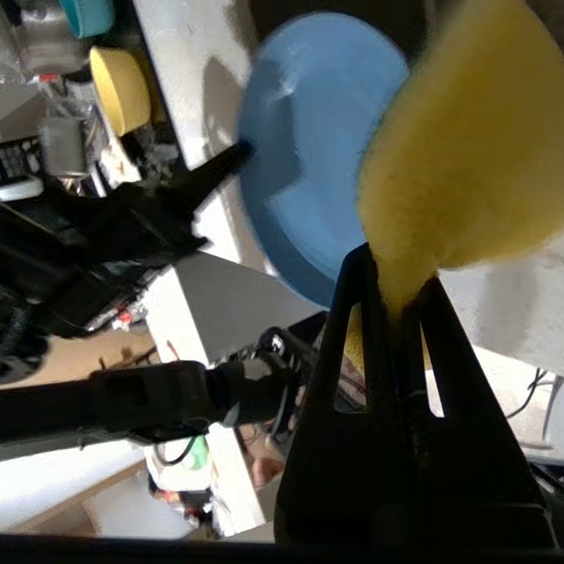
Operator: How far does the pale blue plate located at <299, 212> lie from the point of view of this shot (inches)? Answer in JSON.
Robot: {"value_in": 16.5}
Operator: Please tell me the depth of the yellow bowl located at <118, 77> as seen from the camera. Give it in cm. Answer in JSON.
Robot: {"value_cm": 69.7}
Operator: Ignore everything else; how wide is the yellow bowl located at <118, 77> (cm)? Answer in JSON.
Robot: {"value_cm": 7.3}
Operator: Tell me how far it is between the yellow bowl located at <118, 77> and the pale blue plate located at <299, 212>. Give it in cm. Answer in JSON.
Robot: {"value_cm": 45.2}
